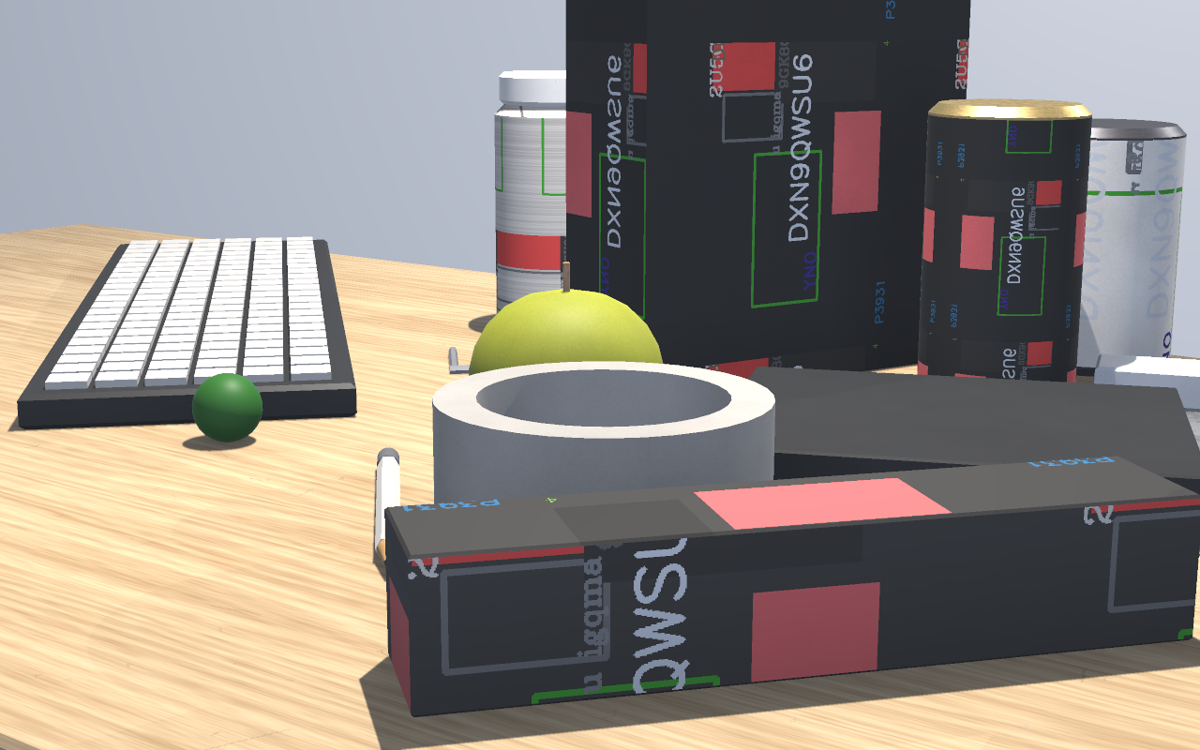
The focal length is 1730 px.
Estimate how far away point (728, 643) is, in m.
0.419
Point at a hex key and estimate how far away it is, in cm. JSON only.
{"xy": [455, 363], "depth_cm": 78.0}
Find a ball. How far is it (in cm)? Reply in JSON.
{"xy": [227, 407], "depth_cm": 64.0}
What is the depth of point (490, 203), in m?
3.637
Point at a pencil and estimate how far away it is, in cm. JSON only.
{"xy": [385, 493], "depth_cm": 56.0}
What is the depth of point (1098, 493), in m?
0.445
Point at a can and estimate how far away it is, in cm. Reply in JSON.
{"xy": [1003, 238], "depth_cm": 69.4}
